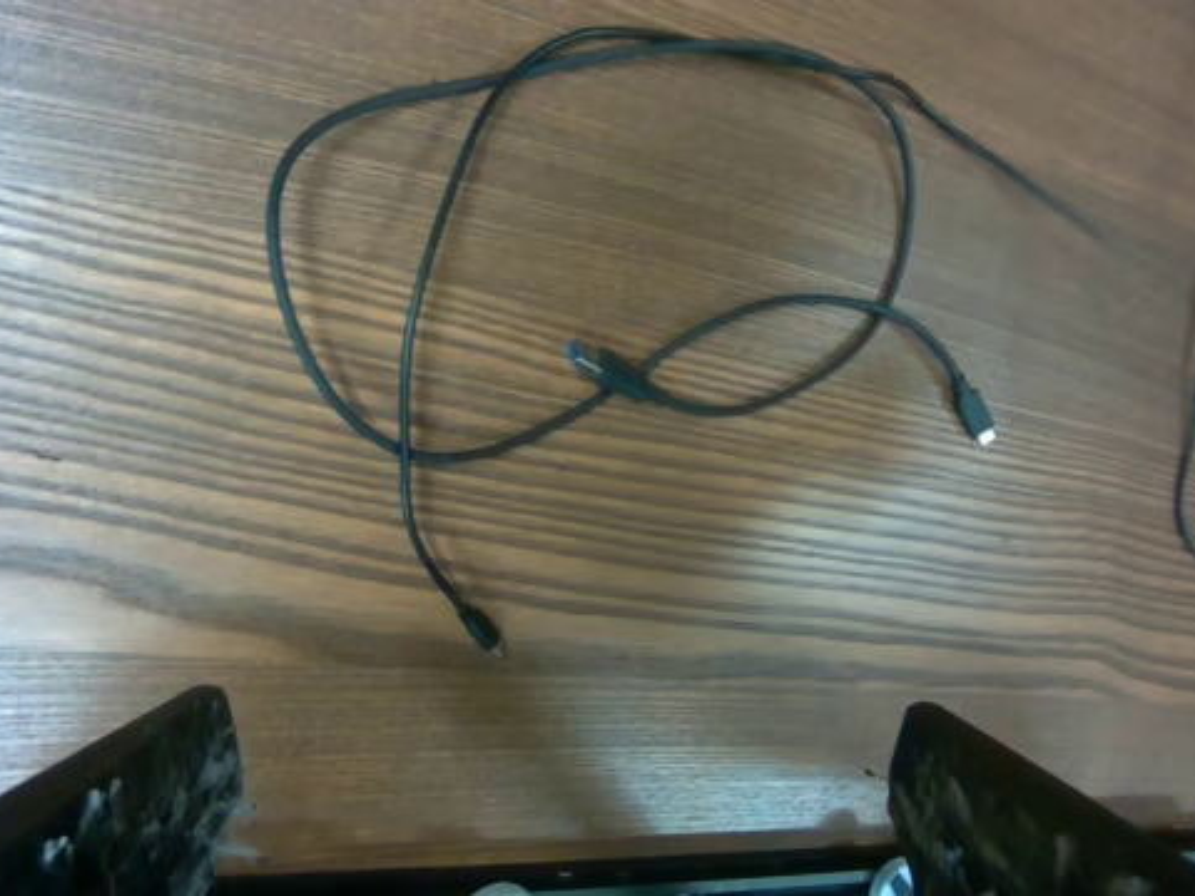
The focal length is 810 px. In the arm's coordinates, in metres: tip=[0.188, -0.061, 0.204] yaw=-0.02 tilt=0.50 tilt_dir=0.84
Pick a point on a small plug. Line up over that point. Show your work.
Small plug: at (969, 406)
Going straight down, the gripper lands at: (378, 490)
Error right in the image ≈ 0.281 m
Error up in the image ≈ 0.032 m
Image right, in the arm's axes = (cos(yaw), sin(yaw)) = (cos(-0.02), sin(-0.02)) = (1.000, -0.020)
Image up, in the arm's axes = (-sin(yaw), cos(yaw)) = (0.020, 1.000)
Move = error right * image right + error up * image up = 0.281 * (1.000, -0.020) + 0.032 * (0.020, 1.000) = (0.282, 0.026) m
Target = tip + move = (0.188, -0.061) + (0.282, 0.026) = (0.470, -0.035) m
Distance to move = sqrt(0.282^2 + 0.026^2) = 0.283 m
Already lined up (within 0.02 m)? 0.283 >= 0.02, so no
